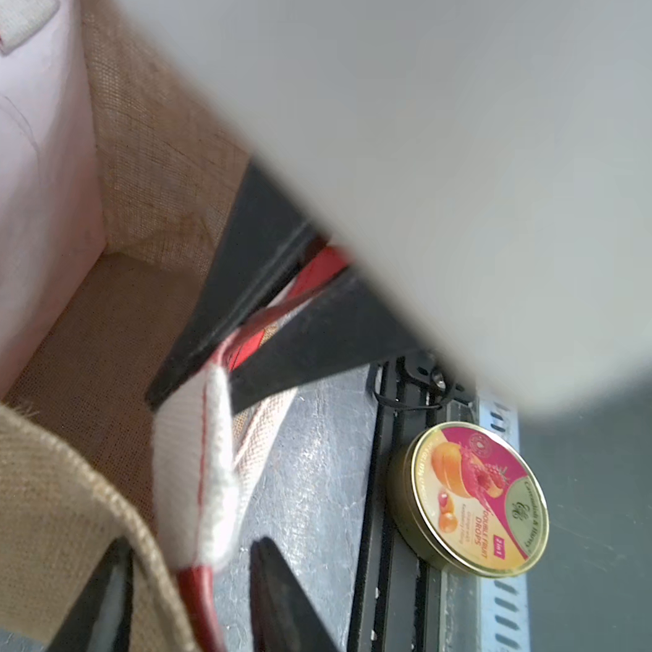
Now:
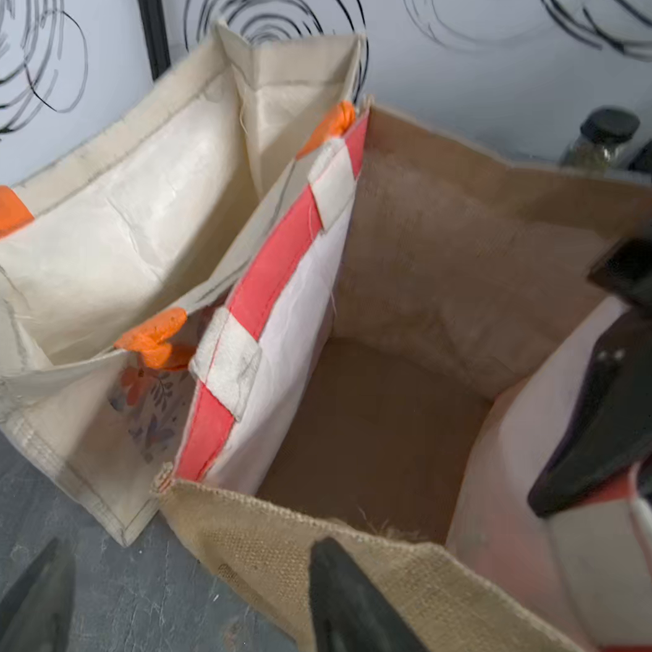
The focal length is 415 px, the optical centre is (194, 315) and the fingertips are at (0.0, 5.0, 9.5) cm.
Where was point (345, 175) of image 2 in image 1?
out of view
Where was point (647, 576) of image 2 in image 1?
[198, 470]
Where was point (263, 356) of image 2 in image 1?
out of view
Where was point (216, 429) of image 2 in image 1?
out of view
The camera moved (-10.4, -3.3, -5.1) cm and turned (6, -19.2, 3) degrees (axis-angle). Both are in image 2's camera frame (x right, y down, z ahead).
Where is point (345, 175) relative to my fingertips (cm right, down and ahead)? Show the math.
In image 1: out of view, so can't triangulate
Depth by eye ≈ 26.7 cm
Right of the camera ≈ 9.8 cm
Down from the camera ≈ -8.4 cm
From the fingertips = (right, down, depth) − fingertips = (9.8, -8.4, 26.7) − (0.0, 5.0, 9.5) = (9.8, -13.4, 17.2) cm
Would closing now pinch that exact spot? no
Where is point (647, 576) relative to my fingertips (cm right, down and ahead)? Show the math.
In image 1: (198, 470)
Lens distortion: small
Without the rotation = (198, 470) rotated by (-6, 19.2, -3) degrees = (358, 530)
Parallax in x = 358 − 647 = -289 px
Pixels from centre = 358 − 194 = 164 px
Depth = (focal length × move right − pixels from centre × move ahead) ÷ parallax = (415 × (-10.4) − 164 × (-5.1)) ÷ (-289) = (-4316 − (-836.4)) ÷ (-289) = -3479.6 ÷ (-289) = 12.0 cm
Right of the camera ≈ 13.2 cm
Down from the camera ≈ 7.1 cm
From the fingertips = (right, down, depth) − fingertips = (13.2, 7.1, 12.0) − (0.0, 5.0, 9.5) = (13.2, 2.1, 2.5) cm
Would closing now pinch that exact spot? no
